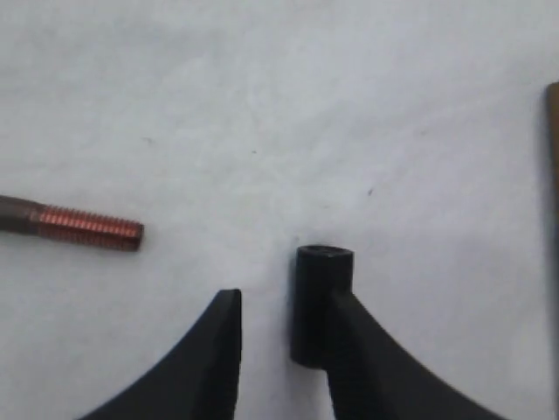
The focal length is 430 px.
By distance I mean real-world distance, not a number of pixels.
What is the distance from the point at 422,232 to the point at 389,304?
0.085 feet

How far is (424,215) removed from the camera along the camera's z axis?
14.4cm

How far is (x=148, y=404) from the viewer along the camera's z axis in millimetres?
64

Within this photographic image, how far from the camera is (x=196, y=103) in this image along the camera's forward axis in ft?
0.436

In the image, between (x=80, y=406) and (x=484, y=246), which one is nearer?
(x=80, y=406)

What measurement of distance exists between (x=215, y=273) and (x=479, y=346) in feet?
0.302

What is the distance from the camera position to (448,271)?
145 millimetres

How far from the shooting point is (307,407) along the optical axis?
0.136m

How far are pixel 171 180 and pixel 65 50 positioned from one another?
4.8 cm

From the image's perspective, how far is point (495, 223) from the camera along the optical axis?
0.487ft

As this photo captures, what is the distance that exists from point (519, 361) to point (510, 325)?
0.043 feet

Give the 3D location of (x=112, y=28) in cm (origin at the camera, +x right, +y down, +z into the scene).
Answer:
(-5.1, -4.9, 12.9)

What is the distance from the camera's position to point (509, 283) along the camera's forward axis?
14.9 cm

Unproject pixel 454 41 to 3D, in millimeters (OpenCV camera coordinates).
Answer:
(58, -51, 148)

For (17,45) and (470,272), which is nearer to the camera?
(17,45)

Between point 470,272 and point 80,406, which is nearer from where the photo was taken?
point 80,406

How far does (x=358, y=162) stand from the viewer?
14.1 cm

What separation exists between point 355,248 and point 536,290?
2.63 inches

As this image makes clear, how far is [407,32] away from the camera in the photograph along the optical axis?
0.145 meters

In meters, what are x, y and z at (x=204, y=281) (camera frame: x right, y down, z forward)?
(-0.024, 0.027, 0.132)

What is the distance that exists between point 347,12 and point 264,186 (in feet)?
0.208
